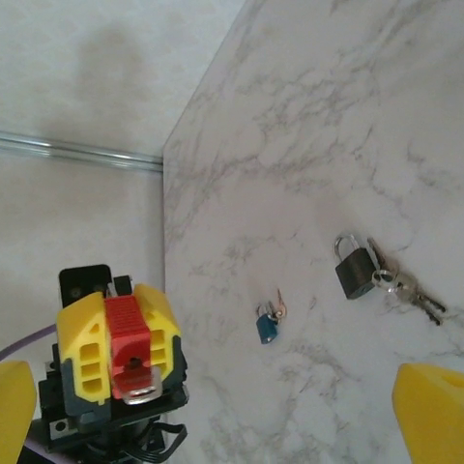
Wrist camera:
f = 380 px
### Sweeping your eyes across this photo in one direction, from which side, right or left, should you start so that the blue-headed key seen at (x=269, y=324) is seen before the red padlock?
Right.

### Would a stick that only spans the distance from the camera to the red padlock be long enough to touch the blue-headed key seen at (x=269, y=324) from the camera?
No.

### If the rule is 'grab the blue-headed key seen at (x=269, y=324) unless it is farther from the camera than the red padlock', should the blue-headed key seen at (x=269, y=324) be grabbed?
No.

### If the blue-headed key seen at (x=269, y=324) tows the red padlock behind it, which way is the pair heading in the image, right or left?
Right.

